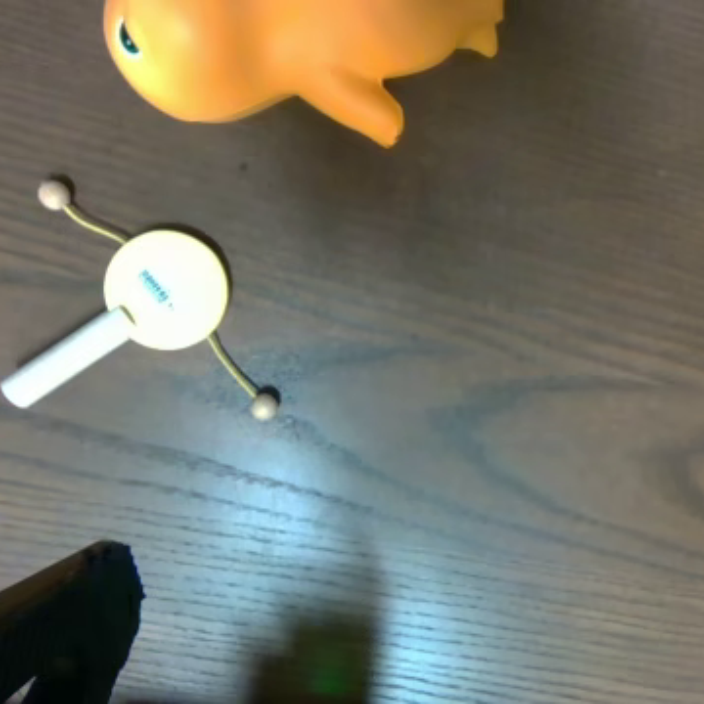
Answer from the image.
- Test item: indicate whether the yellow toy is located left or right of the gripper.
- left
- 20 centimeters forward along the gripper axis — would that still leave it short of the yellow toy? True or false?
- false
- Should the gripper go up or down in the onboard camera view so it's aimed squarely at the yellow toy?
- up
